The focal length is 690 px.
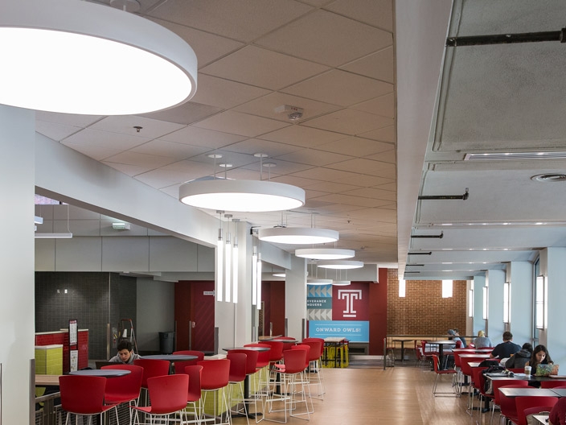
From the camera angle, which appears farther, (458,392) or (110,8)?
(458,392)

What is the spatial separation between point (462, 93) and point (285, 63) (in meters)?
0.95

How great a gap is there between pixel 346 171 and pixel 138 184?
225cm

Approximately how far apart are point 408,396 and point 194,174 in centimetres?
645

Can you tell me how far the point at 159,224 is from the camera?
8.04m

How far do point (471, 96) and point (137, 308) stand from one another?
16.3 m

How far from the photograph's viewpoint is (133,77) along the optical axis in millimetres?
2759

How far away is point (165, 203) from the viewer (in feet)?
26.9

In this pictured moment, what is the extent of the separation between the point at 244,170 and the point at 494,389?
3.45 meters

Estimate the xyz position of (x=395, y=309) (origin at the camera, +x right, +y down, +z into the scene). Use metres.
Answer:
(4.04, 3.50, 25.20)

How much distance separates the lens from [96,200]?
248 inches

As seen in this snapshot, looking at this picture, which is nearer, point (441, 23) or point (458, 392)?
point (441, 23)

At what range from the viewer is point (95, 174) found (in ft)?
20.7

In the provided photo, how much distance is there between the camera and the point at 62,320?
608 inches

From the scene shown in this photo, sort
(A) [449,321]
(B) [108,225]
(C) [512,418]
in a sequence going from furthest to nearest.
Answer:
(A) [449,321] > (B) [108,225] > (C) [512,418]

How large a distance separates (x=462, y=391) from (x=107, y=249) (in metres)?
7.70

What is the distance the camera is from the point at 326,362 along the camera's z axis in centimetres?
1983

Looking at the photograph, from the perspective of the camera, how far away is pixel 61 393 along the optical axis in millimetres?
5502

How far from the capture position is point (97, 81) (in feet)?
9.08

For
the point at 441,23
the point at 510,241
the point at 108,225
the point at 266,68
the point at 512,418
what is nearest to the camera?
the point at 441,23

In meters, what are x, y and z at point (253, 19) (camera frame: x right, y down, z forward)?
(-0.14, -0.89, 3.20)

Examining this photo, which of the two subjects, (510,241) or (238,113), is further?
(510,241)

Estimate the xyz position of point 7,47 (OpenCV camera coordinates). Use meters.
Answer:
(-0.99, -0.60, 2.46)
